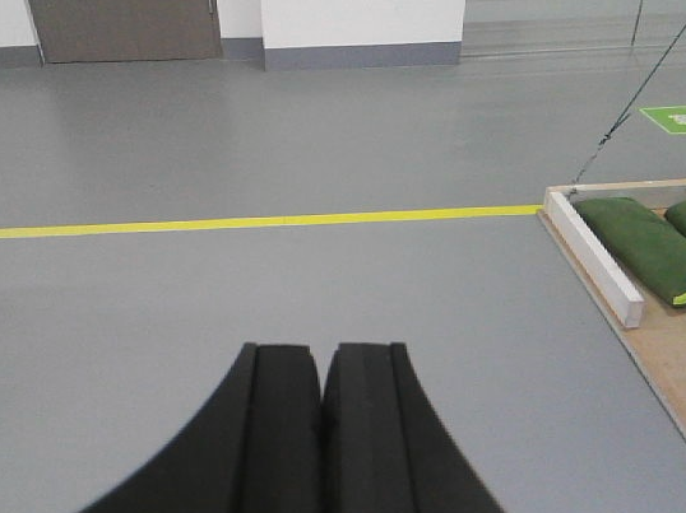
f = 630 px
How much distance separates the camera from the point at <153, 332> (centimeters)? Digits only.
147
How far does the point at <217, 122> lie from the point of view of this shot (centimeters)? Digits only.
252
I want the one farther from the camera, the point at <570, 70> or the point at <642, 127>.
point at <570, 70>
